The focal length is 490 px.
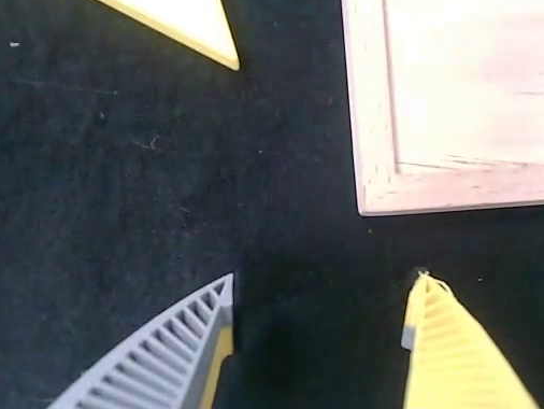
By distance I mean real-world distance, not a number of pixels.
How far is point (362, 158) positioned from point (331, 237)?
0.024 metres

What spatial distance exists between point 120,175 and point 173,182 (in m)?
0.015

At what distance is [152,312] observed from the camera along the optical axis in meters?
0.133

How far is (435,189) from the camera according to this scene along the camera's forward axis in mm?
136

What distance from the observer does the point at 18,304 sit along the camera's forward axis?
133 millimetres

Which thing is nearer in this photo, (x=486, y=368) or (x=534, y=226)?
(x=486, y=368)

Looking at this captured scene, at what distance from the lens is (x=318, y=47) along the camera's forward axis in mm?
144

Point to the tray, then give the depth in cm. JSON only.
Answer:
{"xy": [374, 123], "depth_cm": 13.9}

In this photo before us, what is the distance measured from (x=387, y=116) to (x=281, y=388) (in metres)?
0.080

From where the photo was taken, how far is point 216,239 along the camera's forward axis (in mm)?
137

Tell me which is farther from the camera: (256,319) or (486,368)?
(256,319)

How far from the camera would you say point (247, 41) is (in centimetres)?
14.4

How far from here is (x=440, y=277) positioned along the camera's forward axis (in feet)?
0.449

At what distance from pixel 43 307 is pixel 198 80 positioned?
7.7 cm

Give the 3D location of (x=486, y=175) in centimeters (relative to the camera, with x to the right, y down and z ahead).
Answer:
(5.9, -0.8, 13.7)

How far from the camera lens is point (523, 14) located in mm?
145

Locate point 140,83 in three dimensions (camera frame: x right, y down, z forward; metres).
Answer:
(-0.038, -0.035, 0.142)
